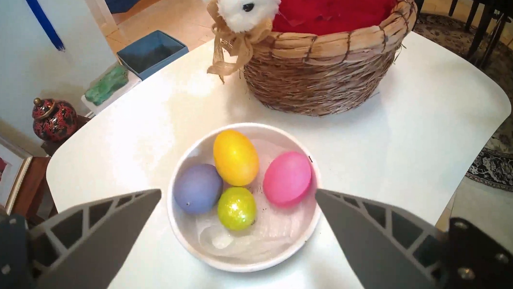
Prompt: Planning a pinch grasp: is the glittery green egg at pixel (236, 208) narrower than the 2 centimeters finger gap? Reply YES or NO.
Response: NO.

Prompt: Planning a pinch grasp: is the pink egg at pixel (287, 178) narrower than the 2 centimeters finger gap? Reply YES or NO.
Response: NO.

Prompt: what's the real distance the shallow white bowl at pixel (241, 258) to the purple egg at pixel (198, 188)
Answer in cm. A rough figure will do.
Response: 7

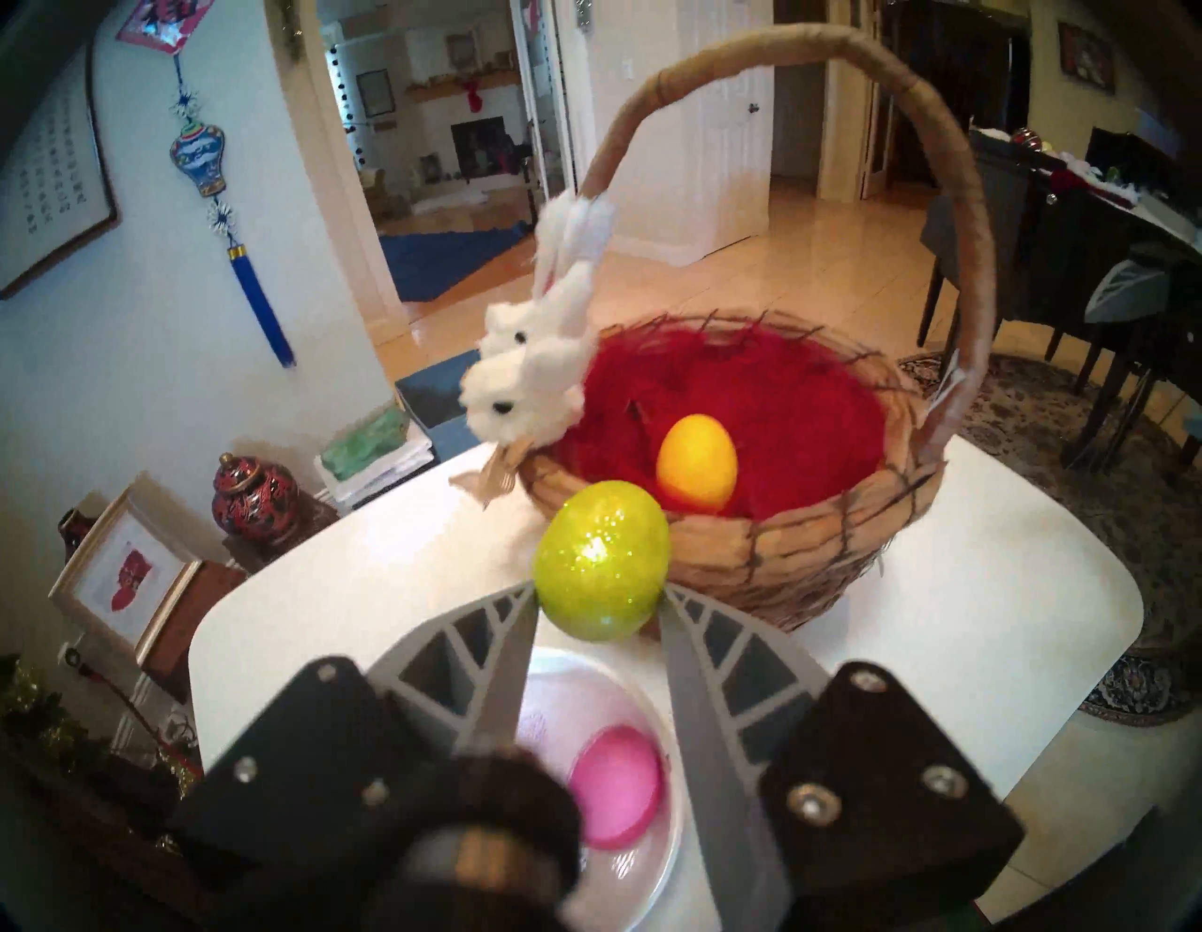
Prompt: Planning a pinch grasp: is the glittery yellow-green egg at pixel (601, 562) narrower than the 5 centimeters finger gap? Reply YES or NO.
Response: YES.

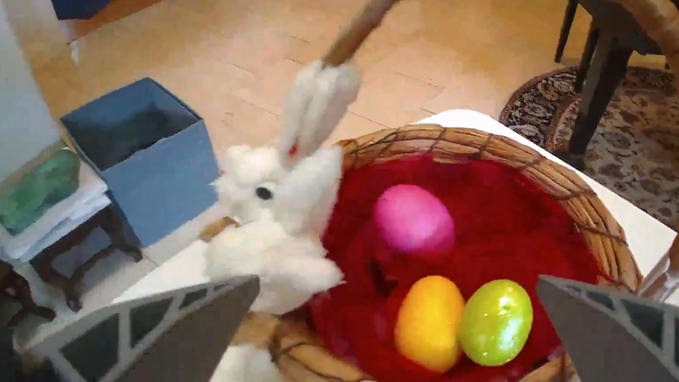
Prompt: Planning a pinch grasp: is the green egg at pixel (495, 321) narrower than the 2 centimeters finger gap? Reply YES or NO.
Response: NO.

